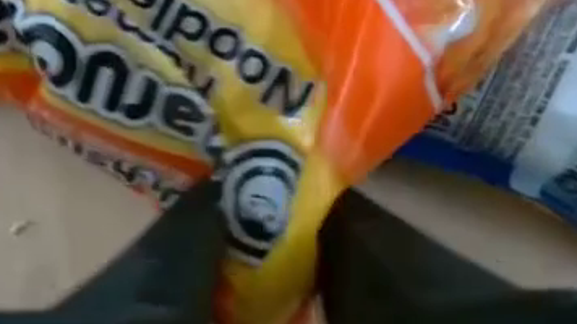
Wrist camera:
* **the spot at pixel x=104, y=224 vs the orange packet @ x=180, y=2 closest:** The orange packet @ x=180, y=2
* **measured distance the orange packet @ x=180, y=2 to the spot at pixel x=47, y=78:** 0.03 metres
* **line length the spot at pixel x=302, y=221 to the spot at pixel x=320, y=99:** 0.02 metres
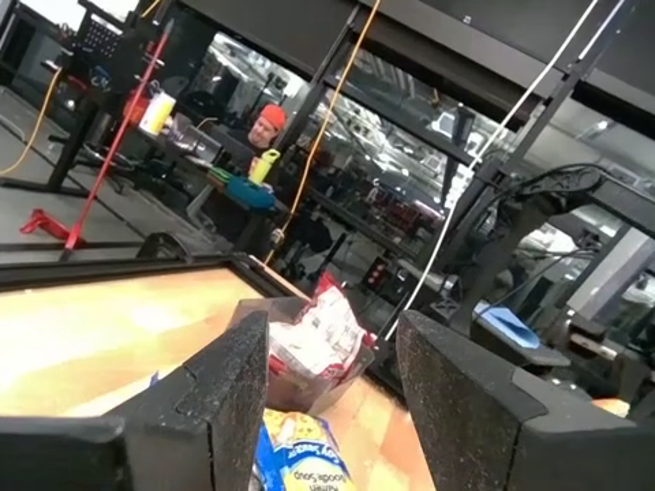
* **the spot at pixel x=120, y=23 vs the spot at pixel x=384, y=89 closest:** The spot at pixel x=120, y=23
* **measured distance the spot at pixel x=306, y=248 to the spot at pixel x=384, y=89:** 1.32 metres
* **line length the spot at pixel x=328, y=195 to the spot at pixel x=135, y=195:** 1.63 metres
